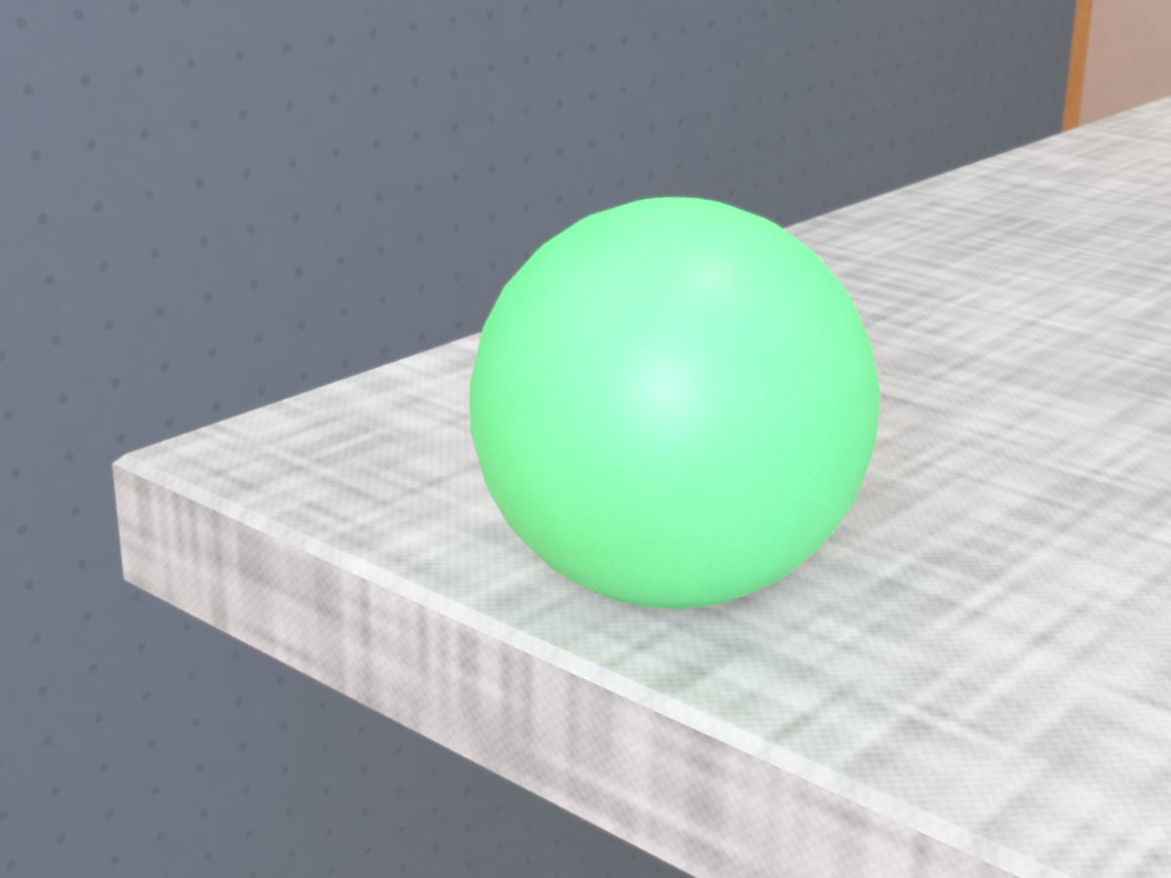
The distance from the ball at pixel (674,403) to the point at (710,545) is 24 mm.
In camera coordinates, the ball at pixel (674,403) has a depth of 253 mm.
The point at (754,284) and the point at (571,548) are 49 mm apart.
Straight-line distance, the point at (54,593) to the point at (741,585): 476 mm.
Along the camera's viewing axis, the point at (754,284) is 260 mm out.
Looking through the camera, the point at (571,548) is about 269 mm away.
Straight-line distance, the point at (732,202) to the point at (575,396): 723 mm.
